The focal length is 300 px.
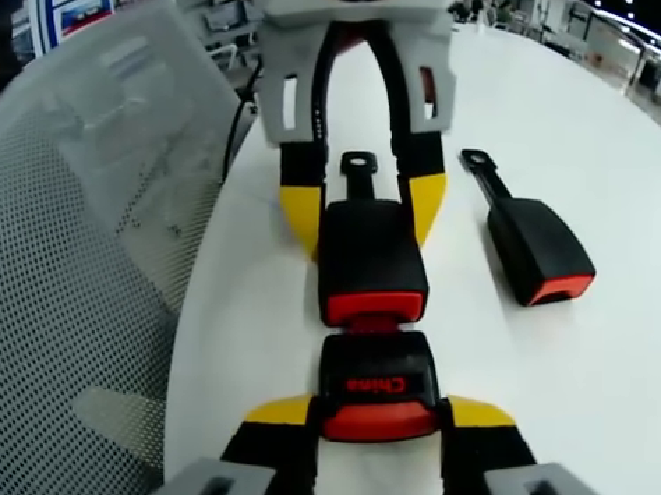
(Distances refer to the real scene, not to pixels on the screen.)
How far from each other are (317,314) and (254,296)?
0.125ft

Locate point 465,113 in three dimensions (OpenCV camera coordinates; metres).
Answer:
(0.151, -0.160, 0.294)

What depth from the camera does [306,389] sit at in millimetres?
127

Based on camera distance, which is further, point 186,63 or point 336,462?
point 186,63

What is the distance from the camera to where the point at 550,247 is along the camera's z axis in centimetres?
13.1

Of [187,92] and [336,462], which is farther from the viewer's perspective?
[187,92]

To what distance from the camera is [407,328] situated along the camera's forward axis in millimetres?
141

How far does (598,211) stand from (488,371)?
0.21 meters

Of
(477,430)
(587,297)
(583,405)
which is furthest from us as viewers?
(587,297)

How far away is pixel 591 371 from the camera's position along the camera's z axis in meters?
0.11

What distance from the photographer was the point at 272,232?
191 millimetres

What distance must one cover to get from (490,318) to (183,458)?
179mm

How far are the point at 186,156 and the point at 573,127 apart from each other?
0.49 meters

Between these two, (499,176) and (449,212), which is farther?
(499,176)

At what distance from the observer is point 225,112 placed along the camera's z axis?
0.28m

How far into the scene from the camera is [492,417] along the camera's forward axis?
74 mm

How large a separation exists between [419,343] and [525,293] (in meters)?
0.07

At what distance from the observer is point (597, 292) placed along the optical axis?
0.458 ft

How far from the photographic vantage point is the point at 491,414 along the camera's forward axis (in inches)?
2.98

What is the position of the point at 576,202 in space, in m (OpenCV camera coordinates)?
(0.217, -0.046, 0.195)

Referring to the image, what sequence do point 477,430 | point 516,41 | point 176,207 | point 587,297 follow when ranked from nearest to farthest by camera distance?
point 477,430
point 587,297
point 176,207
point 516,41

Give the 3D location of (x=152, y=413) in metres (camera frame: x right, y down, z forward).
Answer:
(-0.112, 0.095, 0.134)

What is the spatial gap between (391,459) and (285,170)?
0.14 m
